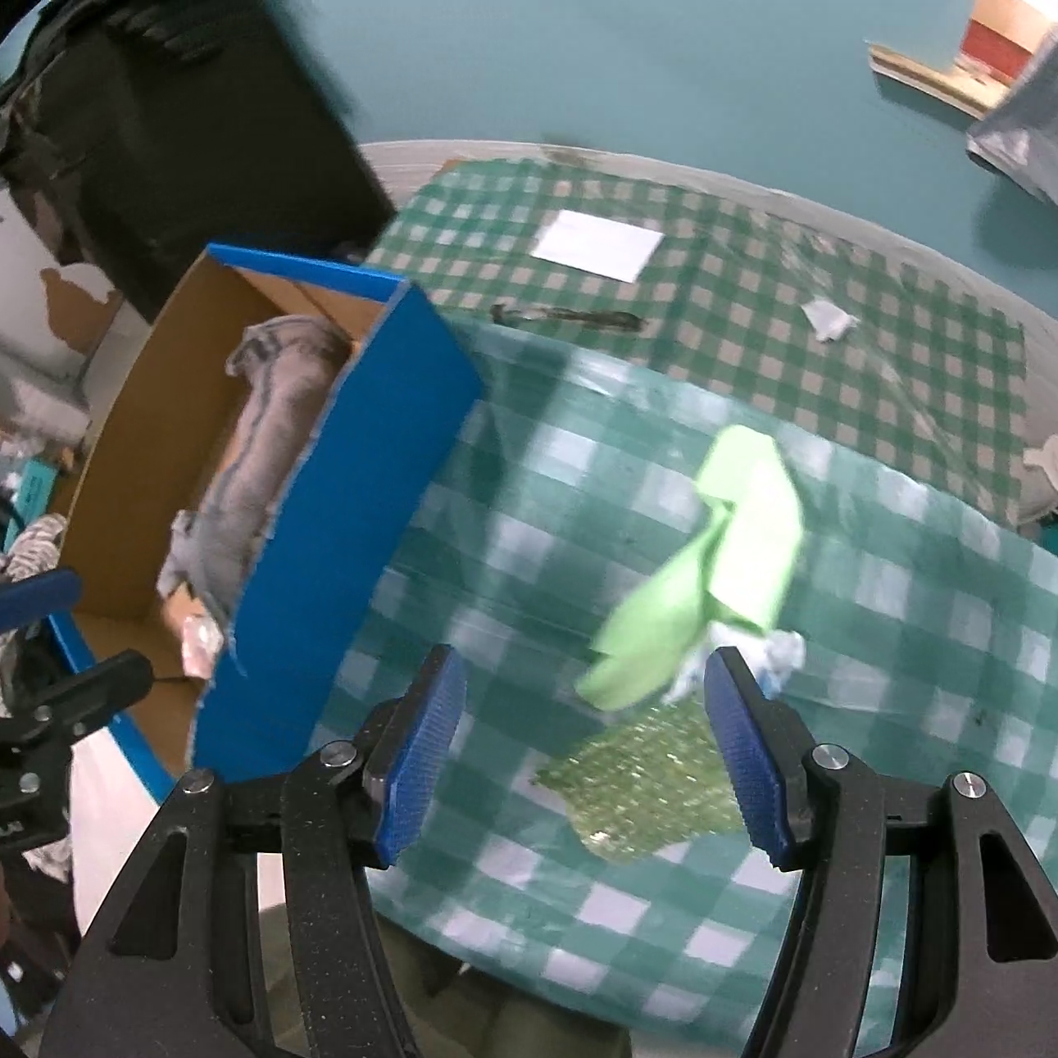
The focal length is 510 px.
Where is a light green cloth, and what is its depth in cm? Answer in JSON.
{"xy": [734, 571], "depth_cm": 22.7}
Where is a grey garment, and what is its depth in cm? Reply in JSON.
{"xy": [292, 356], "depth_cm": 25.1}
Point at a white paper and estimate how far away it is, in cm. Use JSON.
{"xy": [584, 242], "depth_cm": 73.7}
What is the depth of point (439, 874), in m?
0.250
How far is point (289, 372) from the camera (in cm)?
24.2
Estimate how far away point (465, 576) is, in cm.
28.7
